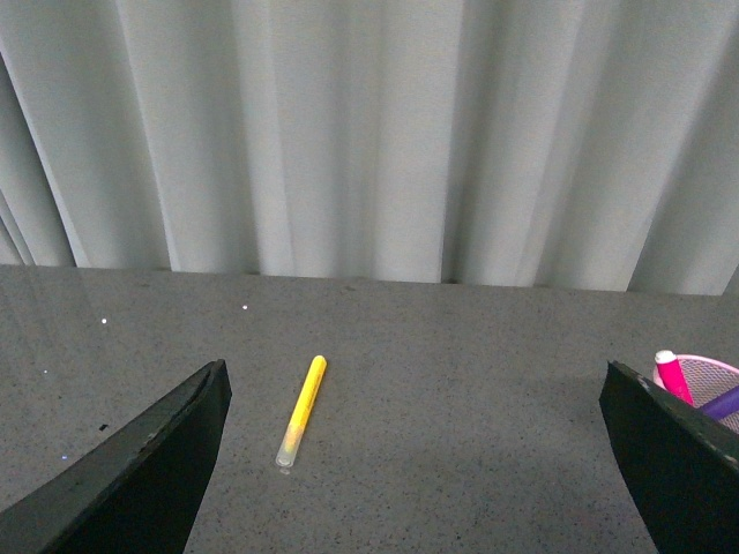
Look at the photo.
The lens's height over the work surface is 0.34 meters.
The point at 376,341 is 0.00 meters above the work surface.
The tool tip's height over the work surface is 0.27 meters.
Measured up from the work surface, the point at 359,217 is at 0.09 meters.
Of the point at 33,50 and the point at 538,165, the point at 538,165 is lower.
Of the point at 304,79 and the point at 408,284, the point at 304,79 is higher.
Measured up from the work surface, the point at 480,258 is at 0.04 meters.
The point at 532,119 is 0.24 meters above the work surface.
